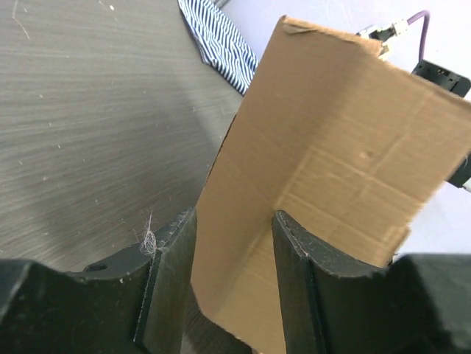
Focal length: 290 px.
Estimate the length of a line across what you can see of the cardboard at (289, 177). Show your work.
Physical size ~ 11.9 cm
Edge pixels: (226, 136), (395, 248)
Size in pixels = sqrt((395 - 226)**2 + (248 - 136)**2) = 203 px
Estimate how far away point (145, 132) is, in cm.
41.5
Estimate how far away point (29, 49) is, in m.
0.33
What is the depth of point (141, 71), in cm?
46.3
